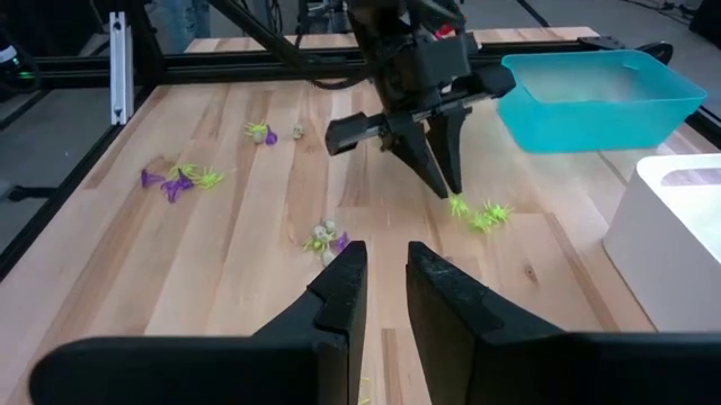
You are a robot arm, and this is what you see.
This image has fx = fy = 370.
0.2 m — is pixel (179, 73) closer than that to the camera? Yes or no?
no
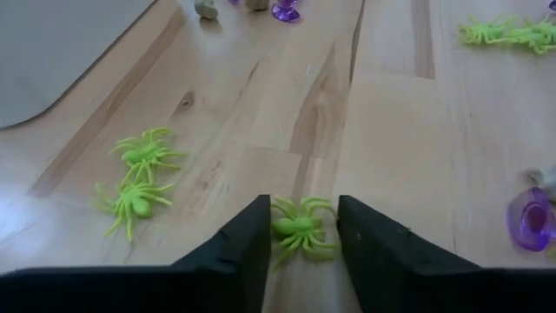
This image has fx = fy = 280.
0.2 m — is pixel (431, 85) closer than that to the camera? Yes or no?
yes
